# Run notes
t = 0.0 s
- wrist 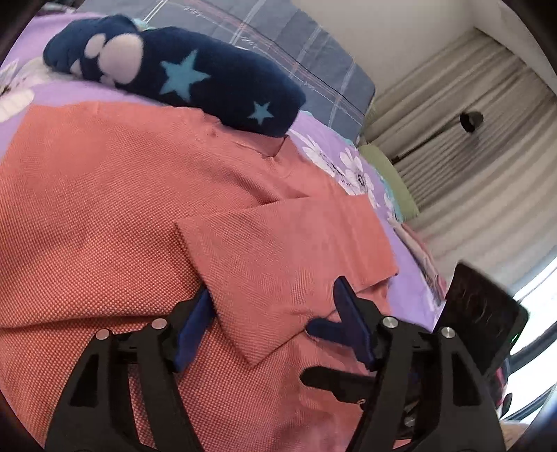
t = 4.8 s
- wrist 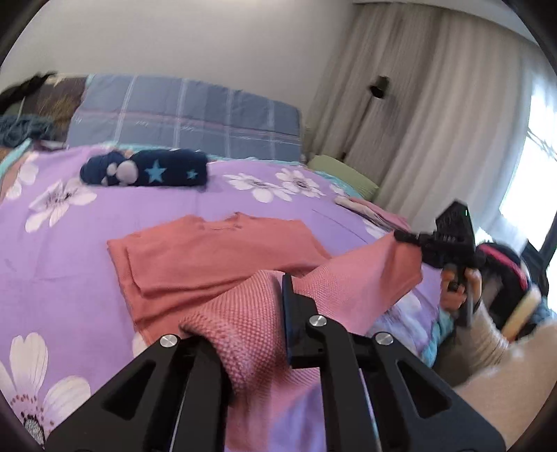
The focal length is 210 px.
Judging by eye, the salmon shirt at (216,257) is 32.5 cm from the camera.
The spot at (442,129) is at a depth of 95.2 cm.
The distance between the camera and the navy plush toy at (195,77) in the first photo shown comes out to 16.0 cm.
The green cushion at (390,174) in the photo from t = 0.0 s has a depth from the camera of 110.2 cm.
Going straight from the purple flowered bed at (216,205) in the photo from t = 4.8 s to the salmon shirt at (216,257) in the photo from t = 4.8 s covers 17.9 cm.
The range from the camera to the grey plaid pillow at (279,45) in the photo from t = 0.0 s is 63.7 cm.
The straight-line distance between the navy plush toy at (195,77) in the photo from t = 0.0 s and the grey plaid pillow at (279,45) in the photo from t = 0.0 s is 75.8 cm.
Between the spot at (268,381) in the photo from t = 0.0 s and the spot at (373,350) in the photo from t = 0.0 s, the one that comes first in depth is the spot at (373,350) in the photo from t = 0.0 s.
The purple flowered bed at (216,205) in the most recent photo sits 47.0 cm from the camera.
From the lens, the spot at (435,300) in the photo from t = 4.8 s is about 42.0 cm away.
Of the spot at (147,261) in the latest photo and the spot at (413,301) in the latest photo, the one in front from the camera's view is the spot at (147,261) in the latest photo.
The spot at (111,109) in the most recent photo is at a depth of 68.8 cm.
